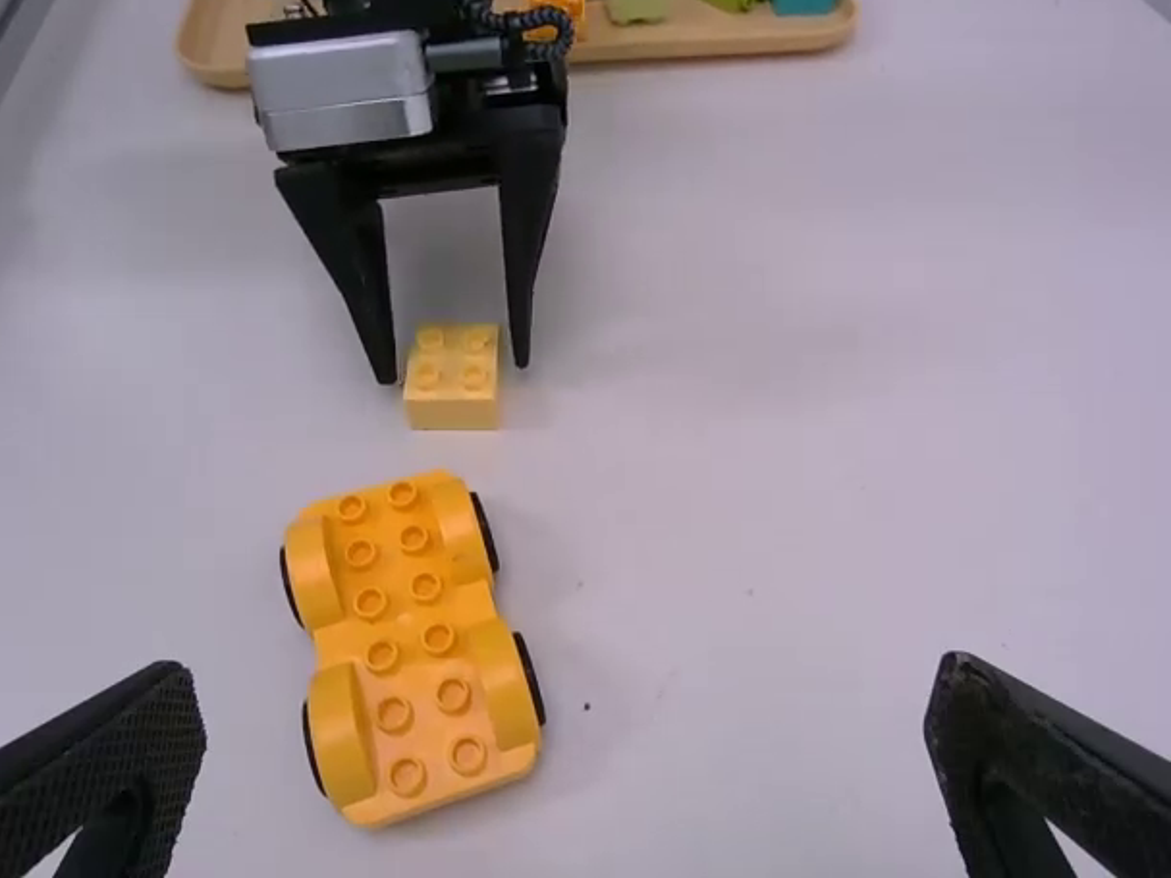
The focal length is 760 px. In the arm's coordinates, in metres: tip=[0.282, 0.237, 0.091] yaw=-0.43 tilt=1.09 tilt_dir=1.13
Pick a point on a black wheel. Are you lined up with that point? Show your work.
Black wheel: pixel (525, 660)
Spot straight below the gripper: (555, 847)
Error right in the picture: about -0.009 m
Error up in the picture: about 0.043 m
Picture right, in the arm's axes = (cos(yaw), sin(yaw)) = (cos(-0.43), sin(-0.43)) = (0.909, -0.417)
Picture up, in the arm's axes = (-sin(yaw), cos(yaw)) = (0.417, 0.909)
Move = error right * picture right + error up * picture up = -0.009 * (0.909, -0.417) + 0.043 * (0.417, 0.909) = (0.010, 0.043) m
Target = tip + move = (0.282, 0.237) + (0.010, 0.043) = (0.292, 0.280) m
Length of the move = sqrt(0.010^2 + 0.043^2) = 0.044 m
Lined up (within 0.02 m)? 0.044 >= 0.02, so no
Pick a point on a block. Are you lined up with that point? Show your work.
Block: pixel (452, 361)
Spot straight below the gripper: (555, 847)
Error right in the picture: about -0.037 m
Error up in the picture: about 0.148 m
Picture right, in the arm's axes = (cos(yaw), sin(yaw)) = (cos(-0.43), sin(-0.43)) = (0.909, -0.417)
Picture up, in the arm's axes = (-sin(yaw), cos(yaw)) = (0.417, 0.909)
Move = error right * picture right + error up * picture up = -0.037 * (0.909, -0.417) + 0.148 * (0.417, 0.909) = (0.028, 0.150) m
Target = tip + move = (0.282, 0.237) + (0.028, 0.150) = (0.310, 0.387) m
Length of the move = sqrt(0.028^2 + 0.150^2) = 0.153 m
Lined up (within 0.02 m)? 0.153 >= 0.02, so no
